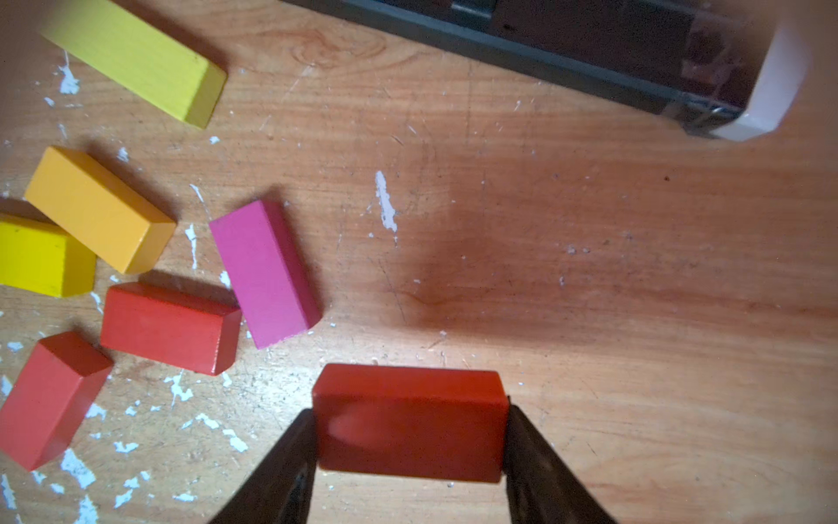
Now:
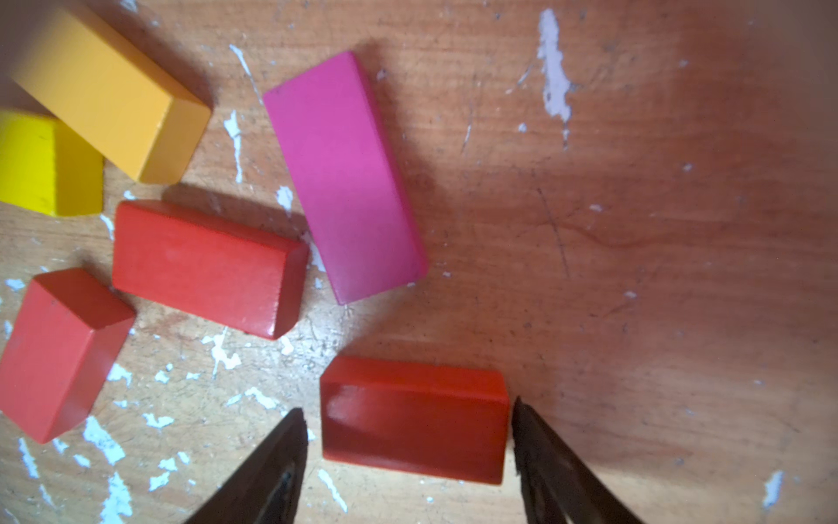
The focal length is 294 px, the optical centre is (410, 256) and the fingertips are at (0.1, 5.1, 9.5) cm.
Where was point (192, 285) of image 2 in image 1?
[159, 341]
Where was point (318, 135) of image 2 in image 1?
[243, 247]
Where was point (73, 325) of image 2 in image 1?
[66, 375]
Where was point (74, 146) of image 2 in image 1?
[78, 250]
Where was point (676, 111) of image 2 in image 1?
[453, 226]
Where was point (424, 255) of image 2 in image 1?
[312, 315]
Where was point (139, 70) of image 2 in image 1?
[129, 208]
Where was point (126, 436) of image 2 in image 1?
[98, 462]
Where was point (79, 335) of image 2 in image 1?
[70, 382]
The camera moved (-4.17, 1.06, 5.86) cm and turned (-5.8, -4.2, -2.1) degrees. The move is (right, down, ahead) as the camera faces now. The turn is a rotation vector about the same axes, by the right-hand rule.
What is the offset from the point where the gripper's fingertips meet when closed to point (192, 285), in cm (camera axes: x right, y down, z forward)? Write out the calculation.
In image 1: (159, 341)
Lens distortion: small, but non-square pixels can throw off triangulation
Depth ~ 9.3 cm
Right of the camera = (x - centre x) * depth / focal length = (192 - 410) * 9.3 / 294 = -6.9 cm
Down from the camera = (y - centre y) * depth / focal length = (285 - 256) * 9.3 / 294 = 0.9 cm
Offset = (right, down, depth) - fingertips = (-6.9, 0.9, 9.3) - (0.1, 5.1, 9.5) = (-7.0, -4.2, -0.2) cm
Between the fingers? no
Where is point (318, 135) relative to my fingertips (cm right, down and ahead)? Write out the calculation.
In image 1: (243, 247)
Lens distortion: small
Without the rotation = (243, 247) rotated by (5.8, 4.2, 2.1) degrees = (270, 212)
Disparity in y = 212 - 135 = 77 px
Pixels from centre = 212 - 256 = -44 px
Depth = (focal length * move down - pixels from centre * move ahead) / disparity = (294 * 1.06 - (-44) * 5.86) / 77 = (311.64 - (-257.84)) / 77 = 569.48 / 77 = 7.4 cm
Right of the camera ~ -2.3 cm
Down from the camera ~ -2.8 cm
Offset = (right, down, depth) - fingertips = (-2.3, -2.8, 7.4) - (0.1, 5.1, 9.5) = (-2.4, -7.9, -2.1) cm
Between the fingers? no
